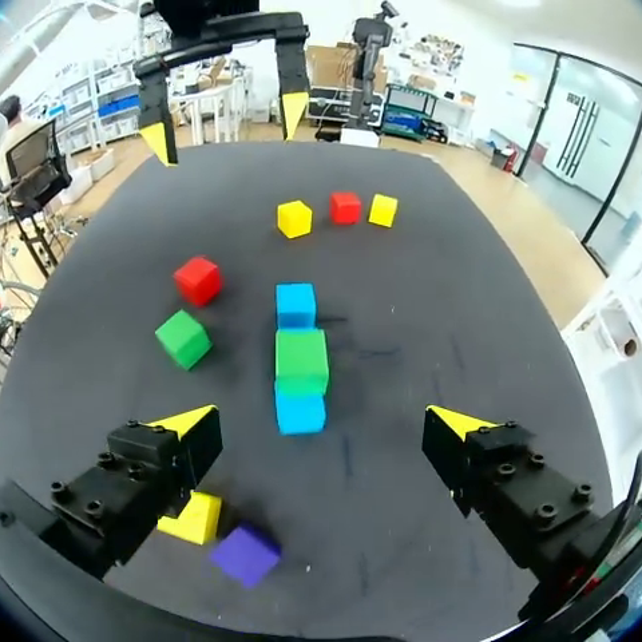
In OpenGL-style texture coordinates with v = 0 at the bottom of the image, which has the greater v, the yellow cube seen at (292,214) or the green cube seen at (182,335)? The yellow cube.
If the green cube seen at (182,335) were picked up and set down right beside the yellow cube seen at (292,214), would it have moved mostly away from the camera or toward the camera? Away from the camera.
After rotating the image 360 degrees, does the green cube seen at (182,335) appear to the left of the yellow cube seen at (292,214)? Yes.
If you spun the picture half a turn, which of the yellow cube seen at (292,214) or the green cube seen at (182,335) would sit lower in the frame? The yellow cube.
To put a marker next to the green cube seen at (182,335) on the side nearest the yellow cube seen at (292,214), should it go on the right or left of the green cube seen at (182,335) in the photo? Right.
